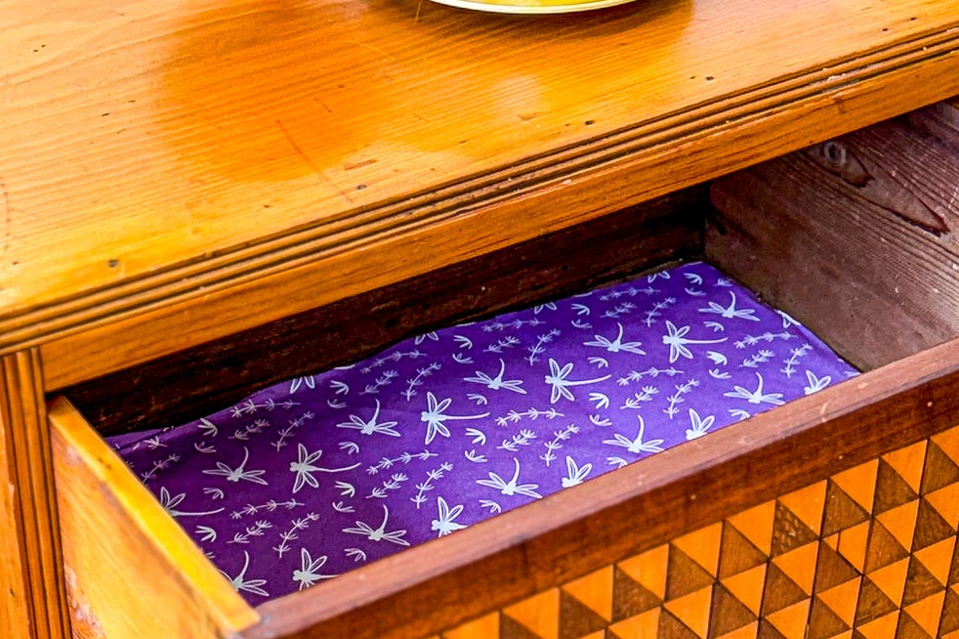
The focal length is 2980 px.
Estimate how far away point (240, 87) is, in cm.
118.0
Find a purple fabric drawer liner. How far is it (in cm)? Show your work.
Location: (472, 421)
Edge pixels: (172, 511), (799, 324)
Size in the image = √((799 - 172)² + (511 - 324)²) = 654 px
Real size ≈ 28.5 cm
Depth = focal length × real size / size in the image = 2980 × 28.5 / 654 = 129.9 cm
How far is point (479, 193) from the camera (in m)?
1.134
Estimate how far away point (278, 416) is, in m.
1.304
